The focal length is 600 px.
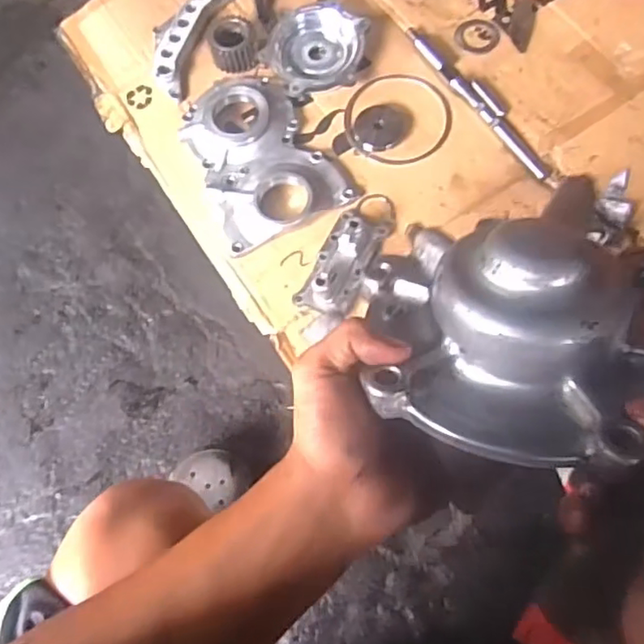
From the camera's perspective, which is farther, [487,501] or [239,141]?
[239,141]

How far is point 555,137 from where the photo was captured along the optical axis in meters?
0.899

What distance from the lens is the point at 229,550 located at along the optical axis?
0.276m

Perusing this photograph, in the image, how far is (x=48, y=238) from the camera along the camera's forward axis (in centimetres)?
93.0

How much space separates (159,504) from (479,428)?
201 millimetres

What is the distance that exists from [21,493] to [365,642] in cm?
49.6

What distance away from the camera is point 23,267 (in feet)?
3.023

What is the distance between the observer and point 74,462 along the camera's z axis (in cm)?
82.0

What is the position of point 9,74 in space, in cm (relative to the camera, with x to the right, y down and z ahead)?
(-53.7, -42.6, 102.7)

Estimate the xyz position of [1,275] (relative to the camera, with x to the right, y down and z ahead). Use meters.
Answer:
(-0.493, -0.072, 0.918)

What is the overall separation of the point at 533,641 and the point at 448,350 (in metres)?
0.127

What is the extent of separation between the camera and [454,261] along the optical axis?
11.80 inches

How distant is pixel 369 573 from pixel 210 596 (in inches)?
20.60

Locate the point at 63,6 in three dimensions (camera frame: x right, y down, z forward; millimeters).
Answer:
(-458, -559, 1060)

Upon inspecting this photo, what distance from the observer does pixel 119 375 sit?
0.855m

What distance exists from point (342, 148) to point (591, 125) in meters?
0.375

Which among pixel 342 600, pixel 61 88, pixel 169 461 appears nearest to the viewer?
pixel 342 600

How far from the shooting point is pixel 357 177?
915 millimetres

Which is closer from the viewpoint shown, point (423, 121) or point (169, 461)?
point (169, 461)

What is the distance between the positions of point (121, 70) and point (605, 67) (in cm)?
77.8

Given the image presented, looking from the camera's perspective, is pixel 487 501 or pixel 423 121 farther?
pixel 423 121

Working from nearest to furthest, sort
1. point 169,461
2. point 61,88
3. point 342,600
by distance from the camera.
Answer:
1. point 342,600
2. point 169,461
3. point 61,88

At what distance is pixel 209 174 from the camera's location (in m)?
0.919
